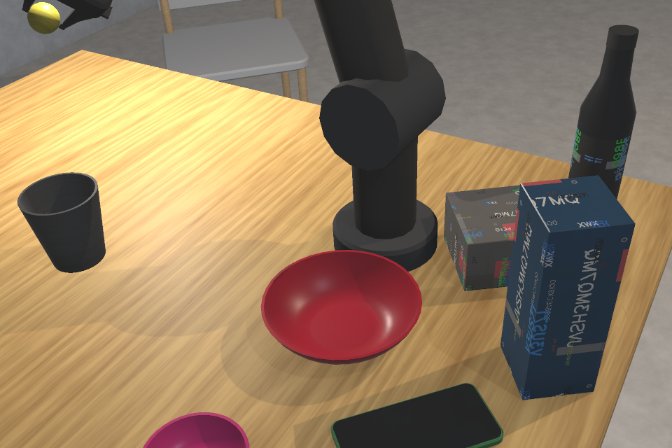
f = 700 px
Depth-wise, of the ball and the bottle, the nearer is the bottle.
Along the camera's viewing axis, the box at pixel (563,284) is 22 in out.
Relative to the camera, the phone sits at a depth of 24 in.
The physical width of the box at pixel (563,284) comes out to 4 in.
